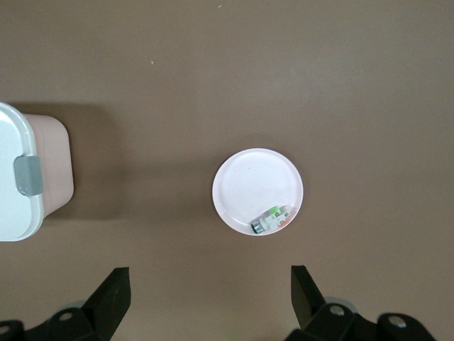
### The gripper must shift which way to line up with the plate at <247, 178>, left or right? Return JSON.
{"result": "right"}

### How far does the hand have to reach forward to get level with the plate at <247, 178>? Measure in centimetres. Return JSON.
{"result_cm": 41.4}

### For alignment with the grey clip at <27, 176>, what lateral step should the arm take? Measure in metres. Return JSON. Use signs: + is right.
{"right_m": -0.317}

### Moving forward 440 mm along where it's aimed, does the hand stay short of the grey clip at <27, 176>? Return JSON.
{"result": false}

